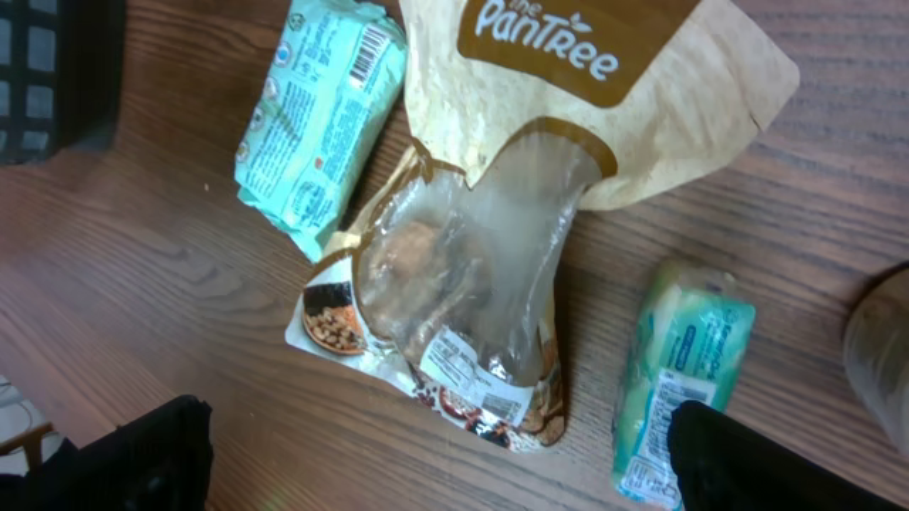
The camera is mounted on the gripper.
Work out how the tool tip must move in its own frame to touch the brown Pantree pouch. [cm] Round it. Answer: right by 4 cm, up by 6 cm, forward by 7 cm
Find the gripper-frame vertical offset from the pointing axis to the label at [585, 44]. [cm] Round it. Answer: up by 7 cm
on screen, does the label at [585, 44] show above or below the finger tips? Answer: above
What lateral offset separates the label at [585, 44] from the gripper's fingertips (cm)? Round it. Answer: right by 4 cm
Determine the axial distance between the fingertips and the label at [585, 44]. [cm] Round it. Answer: around 8 cm
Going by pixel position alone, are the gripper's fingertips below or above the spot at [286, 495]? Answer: above
